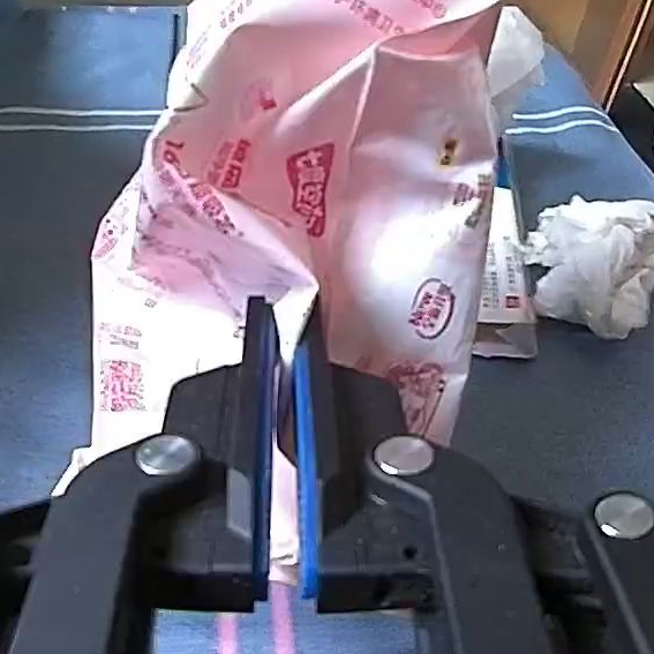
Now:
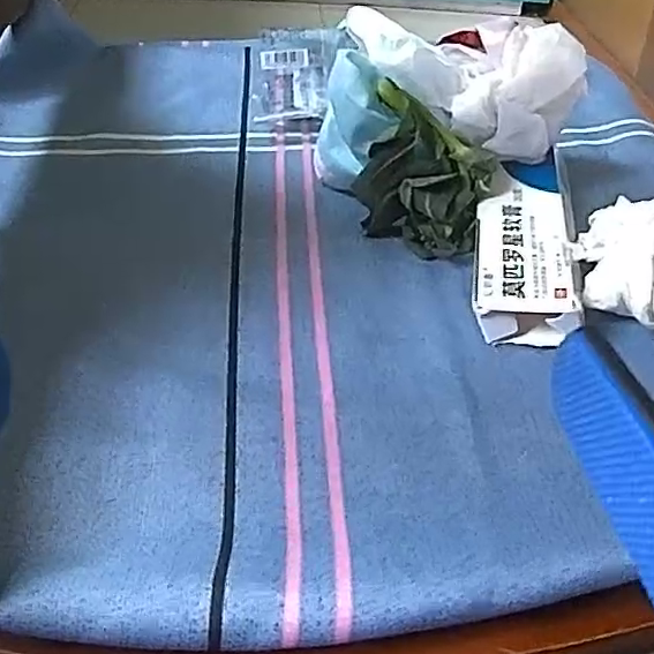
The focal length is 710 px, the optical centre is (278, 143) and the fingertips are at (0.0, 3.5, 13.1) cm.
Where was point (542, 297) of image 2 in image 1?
[493, 305]
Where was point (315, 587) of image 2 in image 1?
[252, 635]
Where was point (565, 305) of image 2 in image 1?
[517, 314]
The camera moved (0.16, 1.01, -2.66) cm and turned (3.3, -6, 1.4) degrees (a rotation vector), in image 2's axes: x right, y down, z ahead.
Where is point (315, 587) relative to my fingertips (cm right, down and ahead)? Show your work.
In image 1: (252, 635)
Lens distortion: too large to triangulate
Depth by eye ~ 16.9 cm
Right of the camera ~ 1.0 cm
Down from the camera ~ 12.3 cm
From the fingertips = (right, down, depth) - fingertips = (1.0, 12.3, 16.9) - (0.0, 3.5, 13.1) = (1.0, 8.8, 3.8) cm
If I closed now, would that point be between the fingertips? no
